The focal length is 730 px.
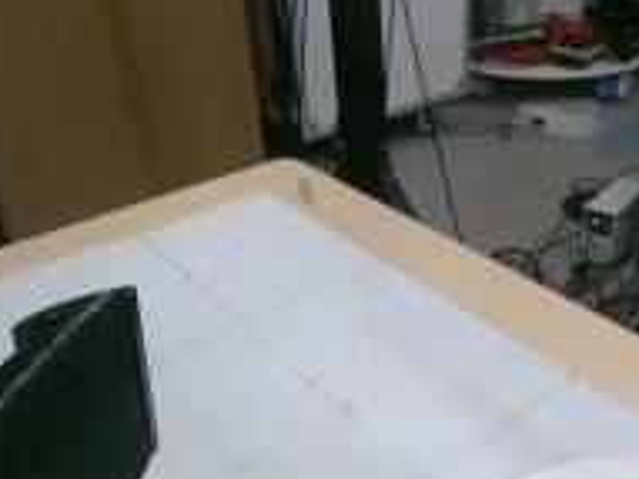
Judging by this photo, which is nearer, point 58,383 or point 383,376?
point 58,383

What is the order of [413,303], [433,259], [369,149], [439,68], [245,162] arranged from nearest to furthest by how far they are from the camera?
[413,303] → [433,259] → [369,149] → [245,162] → [439,68]

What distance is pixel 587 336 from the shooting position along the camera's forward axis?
1.656 feet

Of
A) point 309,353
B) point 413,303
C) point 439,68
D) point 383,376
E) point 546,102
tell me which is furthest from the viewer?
point 546,102

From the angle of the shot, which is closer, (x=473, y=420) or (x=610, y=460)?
(x=610, y=460)

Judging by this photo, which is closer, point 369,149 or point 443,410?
point 443,410

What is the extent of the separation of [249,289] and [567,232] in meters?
1.534

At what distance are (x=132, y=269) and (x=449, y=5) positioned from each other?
216.1 centimetres

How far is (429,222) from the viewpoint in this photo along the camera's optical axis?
6.680ft

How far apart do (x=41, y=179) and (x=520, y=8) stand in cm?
205.3

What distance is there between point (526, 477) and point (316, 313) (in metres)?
0.226

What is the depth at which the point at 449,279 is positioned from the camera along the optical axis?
59.1cm

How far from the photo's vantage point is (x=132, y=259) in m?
0.652

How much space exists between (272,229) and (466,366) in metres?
0.267

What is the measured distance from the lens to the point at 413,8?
2436 mm

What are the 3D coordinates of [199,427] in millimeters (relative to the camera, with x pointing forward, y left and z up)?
(450, 72, -115)

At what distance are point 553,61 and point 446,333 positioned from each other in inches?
101.77

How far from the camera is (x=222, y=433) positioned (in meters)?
0.441

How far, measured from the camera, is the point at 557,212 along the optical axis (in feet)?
6.698

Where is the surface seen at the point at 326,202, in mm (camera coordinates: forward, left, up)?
(745, -9, 36)

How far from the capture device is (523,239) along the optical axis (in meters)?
1.934

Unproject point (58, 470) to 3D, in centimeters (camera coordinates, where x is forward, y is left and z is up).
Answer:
(7.4, 2.5, -2.3)

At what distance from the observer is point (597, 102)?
2829 millimetres
